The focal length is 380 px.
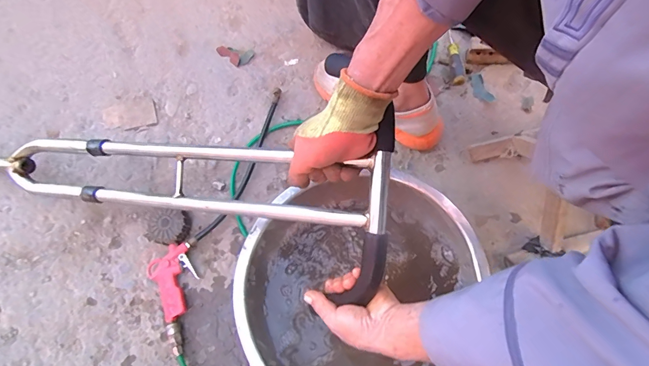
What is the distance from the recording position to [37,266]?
0.70 meters

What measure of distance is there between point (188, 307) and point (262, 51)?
0.54 metres

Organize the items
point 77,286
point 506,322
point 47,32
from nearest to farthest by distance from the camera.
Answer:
point 506,322 < point 77,286 < point 47,32

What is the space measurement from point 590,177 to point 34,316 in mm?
846

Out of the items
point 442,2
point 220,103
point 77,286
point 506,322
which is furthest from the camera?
point 220,103

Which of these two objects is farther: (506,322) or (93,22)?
(93,22)

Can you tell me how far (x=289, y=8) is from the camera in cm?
86.8

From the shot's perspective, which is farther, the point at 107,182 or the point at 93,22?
the point at 93,22

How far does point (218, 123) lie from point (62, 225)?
345mm

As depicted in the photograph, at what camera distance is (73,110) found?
80.1cm

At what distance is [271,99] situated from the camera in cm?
78.9

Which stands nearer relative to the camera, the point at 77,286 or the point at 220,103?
the point at 77,286

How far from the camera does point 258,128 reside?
2.527ft

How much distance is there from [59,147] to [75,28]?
371 millimetres

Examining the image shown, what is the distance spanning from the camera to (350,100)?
1.374ft

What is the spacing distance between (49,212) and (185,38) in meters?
0.45

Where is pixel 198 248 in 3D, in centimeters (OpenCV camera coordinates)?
(-22.6, 11.7, 68.6)

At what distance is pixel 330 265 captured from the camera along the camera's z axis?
0.61 metres

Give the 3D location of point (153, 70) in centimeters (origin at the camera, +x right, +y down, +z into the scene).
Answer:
(-36.7, -24.2, 82.6)

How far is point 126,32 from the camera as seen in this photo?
871mm

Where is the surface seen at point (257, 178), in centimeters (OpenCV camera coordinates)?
(-12.8, -0.9, 72.4)

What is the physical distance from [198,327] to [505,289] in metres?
0.51

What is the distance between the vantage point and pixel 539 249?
24.69 inches
